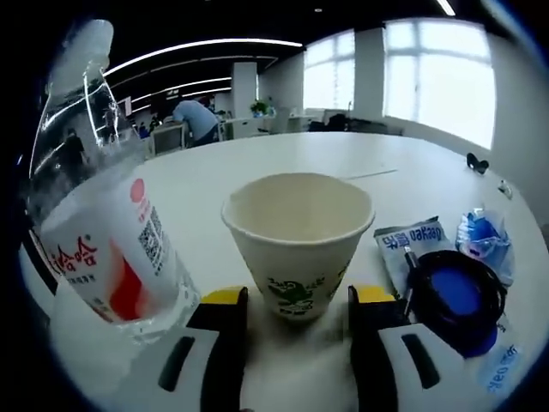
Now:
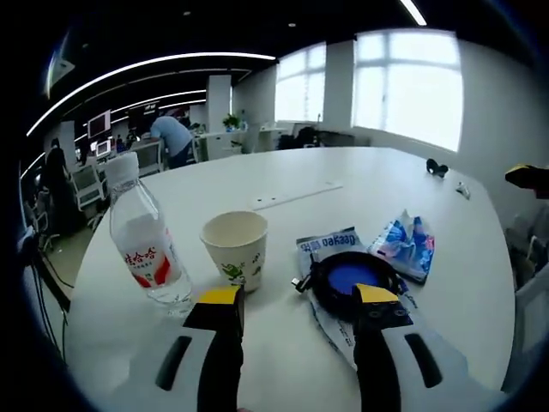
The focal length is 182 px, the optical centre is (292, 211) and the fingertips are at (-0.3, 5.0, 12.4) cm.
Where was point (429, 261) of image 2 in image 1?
[512, 264]
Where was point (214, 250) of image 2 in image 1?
[252, 246]
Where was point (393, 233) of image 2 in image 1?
[472, 228]
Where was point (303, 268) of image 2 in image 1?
[392, 273]
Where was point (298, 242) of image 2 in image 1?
[376, 234]
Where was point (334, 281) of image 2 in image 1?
[443, 296]
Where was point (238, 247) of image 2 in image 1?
[310, 247]
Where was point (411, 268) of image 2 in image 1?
[502, 273]
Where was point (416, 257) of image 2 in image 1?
[506, 258]
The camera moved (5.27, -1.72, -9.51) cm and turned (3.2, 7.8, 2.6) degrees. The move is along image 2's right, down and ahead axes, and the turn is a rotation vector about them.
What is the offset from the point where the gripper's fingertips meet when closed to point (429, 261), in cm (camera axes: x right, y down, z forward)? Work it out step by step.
Same point in image 1: (512, 264)
Lens distortion: too large to triangulate
Depth by eye ≈ 22.8 cm
Right of the camera ≈ 22.4 cm
Down from the camera ≈ 8.1 cm
Offset = (right, down, depth) - fingertips = (22.4, 8.1, 22.8) - (-0.3, 5.0, 12.4) = (22.7, 3.1, 10.4) cm
Between the fingers? no
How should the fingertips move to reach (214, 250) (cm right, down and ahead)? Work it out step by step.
Same point in image 1: (252, 246)
Lens distortion: too large to triangulate
Depth by eye ≈ 15.9 cm
Right of the camera ≈ -7.4 cm
Down from the camera ≈ 3.7 cm
Offset = (right, down, depth) - fingertips = (-7.4, 3.7, 15.9) - (-0.3, 5.0, 12.4) = (-7.1, -1.3, 3.5) cm
Between the fingers? no
